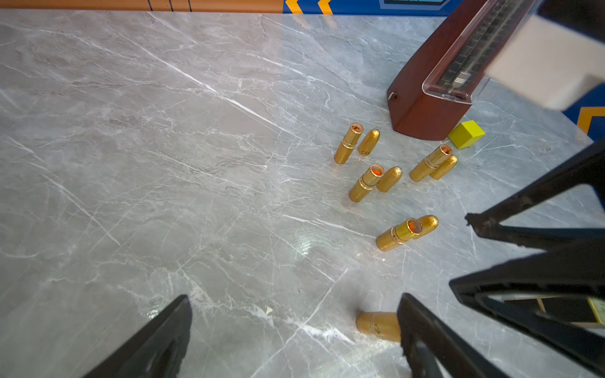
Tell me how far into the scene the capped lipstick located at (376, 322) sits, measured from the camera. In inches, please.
6.9in
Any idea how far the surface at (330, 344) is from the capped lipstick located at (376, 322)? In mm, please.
53mm
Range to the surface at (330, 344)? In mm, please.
198mm
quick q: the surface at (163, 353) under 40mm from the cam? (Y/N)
N
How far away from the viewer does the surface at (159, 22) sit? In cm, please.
38.1cm
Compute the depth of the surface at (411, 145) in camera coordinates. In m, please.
0.339m
